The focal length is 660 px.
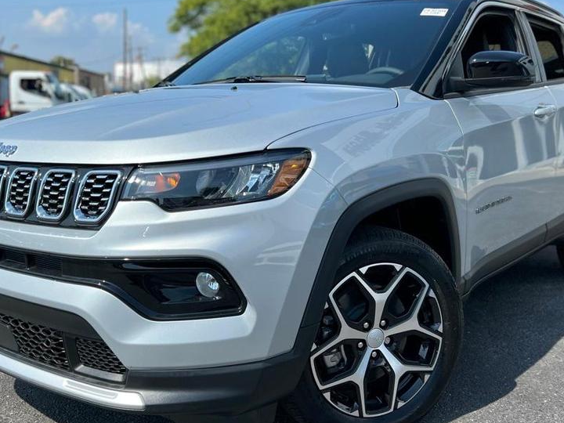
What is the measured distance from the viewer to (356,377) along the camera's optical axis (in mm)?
2353

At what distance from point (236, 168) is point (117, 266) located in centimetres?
46

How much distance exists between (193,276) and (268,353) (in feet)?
1.09

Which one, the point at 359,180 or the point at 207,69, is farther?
the point at 207,69

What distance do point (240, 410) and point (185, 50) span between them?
3742 cm

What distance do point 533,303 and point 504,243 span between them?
3.69ft

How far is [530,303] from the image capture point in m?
4.15

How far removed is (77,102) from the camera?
9.58ft

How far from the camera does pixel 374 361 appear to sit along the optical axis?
7.93ft

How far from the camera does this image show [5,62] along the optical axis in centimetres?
3993

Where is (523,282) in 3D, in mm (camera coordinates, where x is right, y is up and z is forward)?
(1689, -496, 4637)

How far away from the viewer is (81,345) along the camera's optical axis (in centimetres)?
209

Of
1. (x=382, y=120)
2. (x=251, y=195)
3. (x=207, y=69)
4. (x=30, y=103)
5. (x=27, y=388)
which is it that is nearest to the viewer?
(x=251, y=195)

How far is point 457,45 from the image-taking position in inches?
118

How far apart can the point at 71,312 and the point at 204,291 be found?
1.35ft

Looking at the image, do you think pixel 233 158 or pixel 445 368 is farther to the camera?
pixel 445 368

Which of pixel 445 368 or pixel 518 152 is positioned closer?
pixel 445 368

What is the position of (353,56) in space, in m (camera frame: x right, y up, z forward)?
(0.34, 0.75, 3.17)

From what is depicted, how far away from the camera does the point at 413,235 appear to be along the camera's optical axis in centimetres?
276

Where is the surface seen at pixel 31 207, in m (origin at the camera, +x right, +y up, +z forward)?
(-0.80, 0.01, 2.10)

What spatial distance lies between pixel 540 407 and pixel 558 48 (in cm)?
245

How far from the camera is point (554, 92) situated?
3783 millimetres

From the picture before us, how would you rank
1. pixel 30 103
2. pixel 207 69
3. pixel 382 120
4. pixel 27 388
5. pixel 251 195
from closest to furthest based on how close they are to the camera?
pixel 251 195 < pixel 382 120 < pixel 27 388 < pixel 207 69 < pixel 30 103
